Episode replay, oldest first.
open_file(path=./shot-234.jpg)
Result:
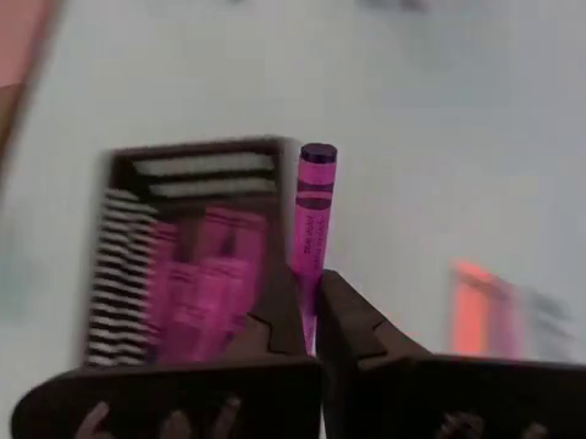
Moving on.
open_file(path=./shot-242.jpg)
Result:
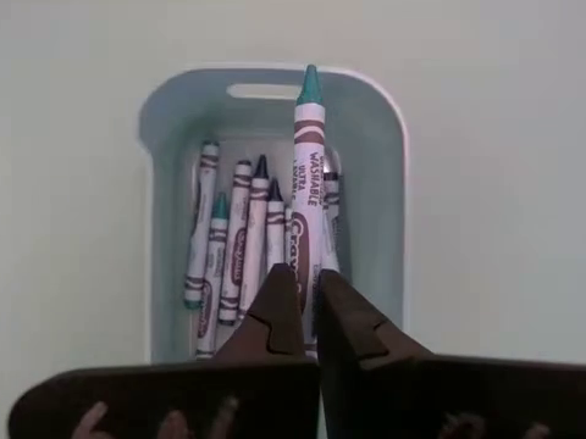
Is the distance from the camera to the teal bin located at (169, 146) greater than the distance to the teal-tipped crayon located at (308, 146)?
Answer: Yes.
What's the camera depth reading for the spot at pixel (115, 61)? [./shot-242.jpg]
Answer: 0.201 m.
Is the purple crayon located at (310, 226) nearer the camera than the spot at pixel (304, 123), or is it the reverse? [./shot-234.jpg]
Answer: The purple crayon located at (310, 226).
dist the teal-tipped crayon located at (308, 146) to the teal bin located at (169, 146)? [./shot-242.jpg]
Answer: 0.094 m.
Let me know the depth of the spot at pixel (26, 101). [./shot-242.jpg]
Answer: 0.196 m.
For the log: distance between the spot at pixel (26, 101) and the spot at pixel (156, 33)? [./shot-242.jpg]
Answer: 0.076 m.
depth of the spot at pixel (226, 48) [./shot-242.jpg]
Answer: 0.208 m.
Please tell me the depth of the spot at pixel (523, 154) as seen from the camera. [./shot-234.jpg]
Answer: 0.267 m.
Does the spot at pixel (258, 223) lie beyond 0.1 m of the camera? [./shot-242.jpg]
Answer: Yes.
